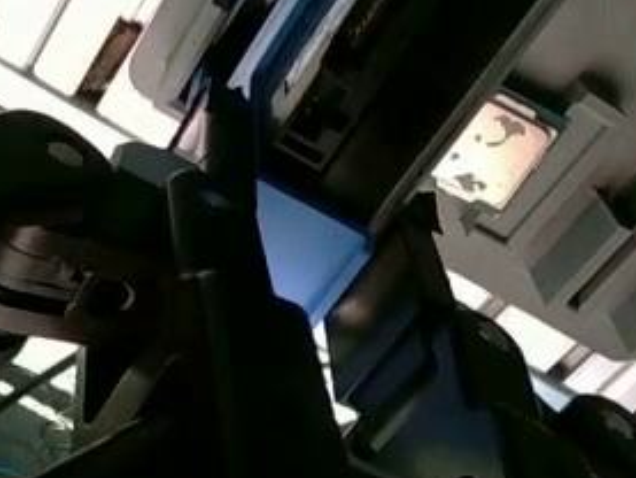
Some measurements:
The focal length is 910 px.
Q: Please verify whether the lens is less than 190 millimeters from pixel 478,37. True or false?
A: True
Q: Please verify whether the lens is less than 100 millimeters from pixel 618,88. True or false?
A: False
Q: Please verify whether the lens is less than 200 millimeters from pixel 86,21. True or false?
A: False
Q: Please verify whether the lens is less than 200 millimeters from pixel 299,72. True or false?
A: True
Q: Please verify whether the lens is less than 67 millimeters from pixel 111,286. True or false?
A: False
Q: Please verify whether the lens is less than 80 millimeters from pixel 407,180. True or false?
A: False
